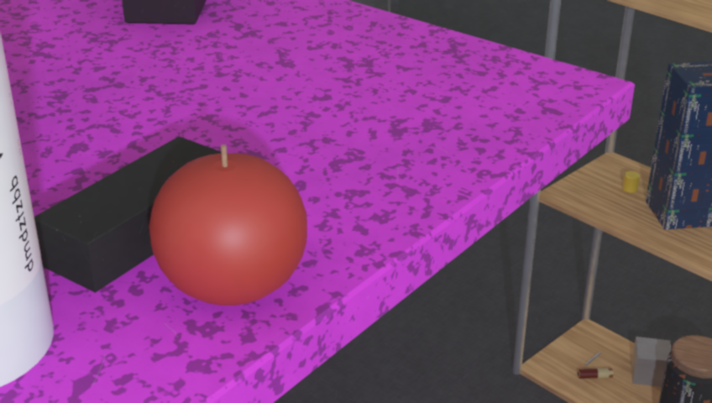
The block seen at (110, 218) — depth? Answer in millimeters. 524 mm.
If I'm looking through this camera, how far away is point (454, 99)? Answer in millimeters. 704 mm.
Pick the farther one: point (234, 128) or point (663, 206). Point (663, 206).
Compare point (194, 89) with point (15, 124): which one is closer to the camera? Point (15, 124).
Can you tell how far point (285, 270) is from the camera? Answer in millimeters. 493 mm.
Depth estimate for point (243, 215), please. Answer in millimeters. 474 mm.
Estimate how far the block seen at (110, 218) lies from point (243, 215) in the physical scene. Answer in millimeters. 87 mm.
